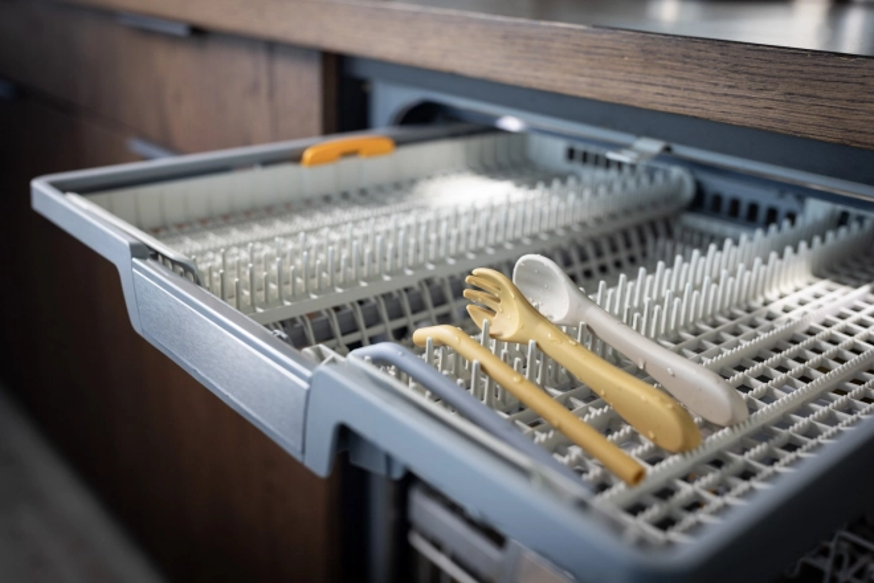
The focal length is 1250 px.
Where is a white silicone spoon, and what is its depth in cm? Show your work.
Position in the image: (629, 342)
Opposite edges: (515, 268), (743, 419)
Apparent size = √((743 - 515)² + (419 - 268)²) = 273 px
True size ≈ 13.2 cm
Distance = focal length × true size / apparent size = 1250 × 13.2 / 273 = 60.4 cm
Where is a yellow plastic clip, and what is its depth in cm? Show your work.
Position in the image: (347, 149)
Opposite edges: (301, 158), (393, 142)
Apparent size = √((393 - 301)² + (158 - 142)²) = 93 px
True size ≈ 6.7 cm
Distance = focal length × true size / apparent size = 1250 × 6.7 / 93 = 90.1 cm
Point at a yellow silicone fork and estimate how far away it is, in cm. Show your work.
Position in the image: (579, 362)
Opposite edges: (465, 280), (695, 444)
Apparent size = √((695 - 465)² + (444 - 280)²) = 282 px
True size ≈ 13.0 cm
Distance = focal length × true size / apparent size = 1250 × 13.0 / 282 = 57.6 cm
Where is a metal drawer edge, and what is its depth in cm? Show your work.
Position in the image: (227, 353)
Opposite edges: (134, 270), (303, 422)
Apparent size = √((303 - 134)² + (422 - 270)²) = 227 px
True size ≈ 10.7 cm
Distance = focal length × true size / apparent size = 1250 × 10.7 / 227 = 58.9 cm
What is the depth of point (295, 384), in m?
0.554
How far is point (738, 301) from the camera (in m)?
0.717
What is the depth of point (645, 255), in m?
0.900
